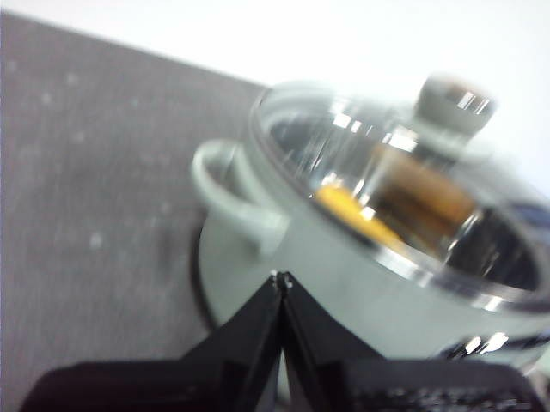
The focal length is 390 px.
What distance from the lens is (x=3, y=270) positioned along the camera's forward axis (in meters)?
0.259

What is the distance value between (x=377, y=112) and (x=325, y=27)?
1.582 feet

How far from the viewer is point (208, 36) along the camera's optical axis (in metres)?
0.726

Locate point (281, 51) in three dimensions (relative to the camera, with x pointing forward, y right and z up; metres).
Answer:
(0.781, 0.000, 0.309)

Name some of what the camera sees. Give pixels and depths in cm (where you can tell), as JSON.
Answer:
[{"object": "steamer", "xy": [345, 266], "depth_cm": 18.6}, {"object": "yellow corn", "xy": [351, 210]}]

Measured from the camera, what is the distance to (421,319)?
0.599 ft

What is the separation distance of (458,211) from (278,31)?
0.555 meters

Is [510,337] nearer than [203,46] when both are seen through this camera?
Yes

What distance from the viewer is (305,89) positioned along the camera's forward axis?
0.332 meters

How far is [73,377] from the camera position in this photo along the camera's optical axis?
5.5 cm

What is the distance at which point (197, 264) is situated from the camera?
12.83 inches

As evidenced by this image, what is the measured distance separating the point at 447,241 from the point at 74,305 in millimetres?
305

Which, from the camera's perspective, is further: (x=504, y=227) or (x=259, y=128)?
(x=504, y=227)

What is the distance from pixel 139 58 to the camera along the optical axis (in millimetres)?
664

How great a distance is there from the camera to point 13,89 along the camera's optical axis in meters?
0.443

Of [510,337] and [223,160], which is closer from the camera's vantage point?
[510,337]

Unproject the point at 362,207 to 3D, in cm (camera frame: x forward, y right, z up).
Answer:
(40.3, 8.3, -0.1)

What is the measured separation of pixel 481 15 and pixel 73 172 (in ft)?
2.860
